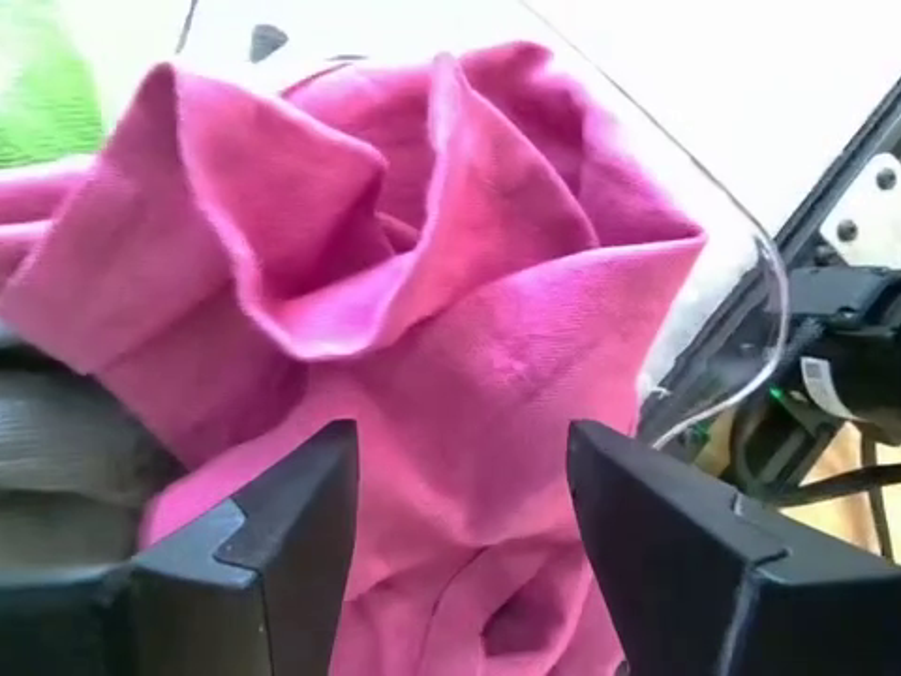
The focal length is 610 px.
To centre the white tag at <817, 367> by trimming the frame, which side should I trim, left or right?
left

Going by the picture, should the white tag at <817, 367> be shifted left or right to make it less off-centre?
left

